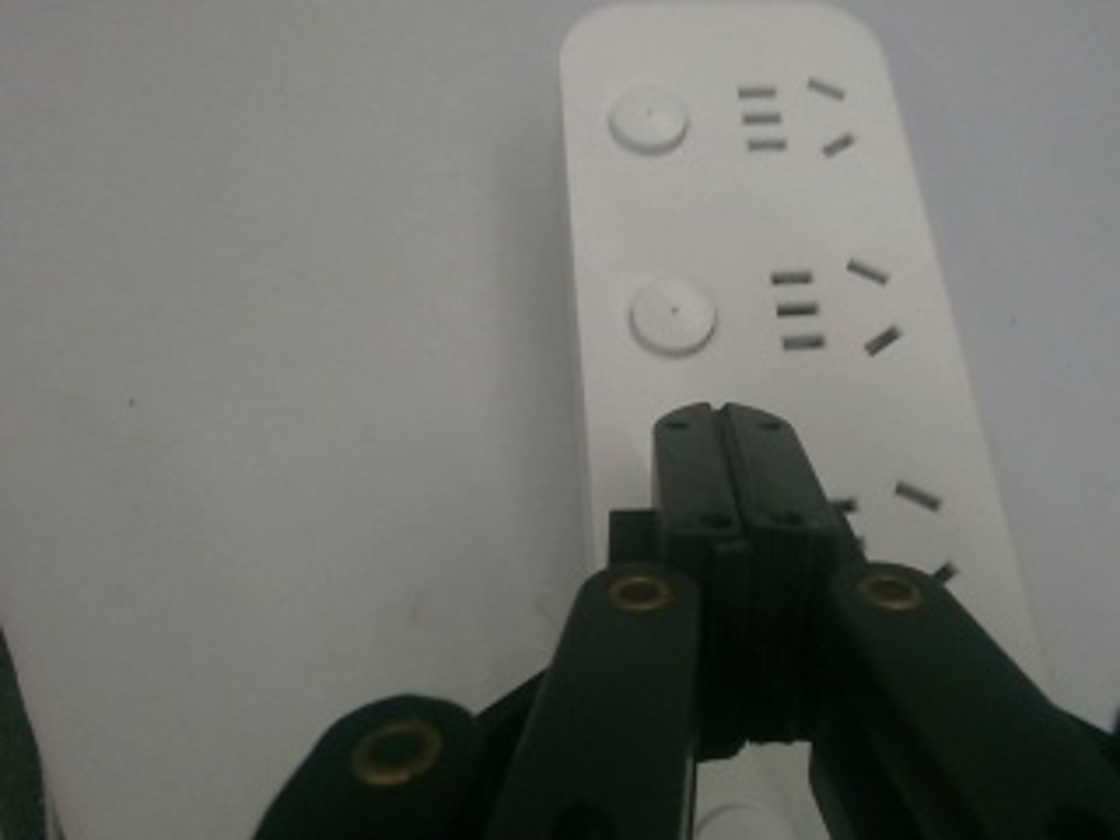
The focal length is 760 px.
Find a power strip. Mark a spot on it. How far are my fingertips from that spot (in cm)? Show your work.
Where the fingertips would meet: pixel (692, 464), depth ≈ 11.2 cm
Power strip: pixel (761, 288), depth ≈ 13.6 cm
Ahead = object depth − fingertip depth = 13.6 − 11.2 = 2.4 cm
Right of the fingertips ≈ 1.4 cm
Down from the fingertips ≈ -3.0 cm
Straight-line distance = √(ahead² + right² + down²) = √(2.4² + 1.4² + (-3.0)²) = 4.1 cm
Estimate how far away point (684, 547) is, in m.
0.074
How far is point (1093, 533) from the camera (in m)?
0.158
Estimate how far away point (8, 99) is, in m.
0.174
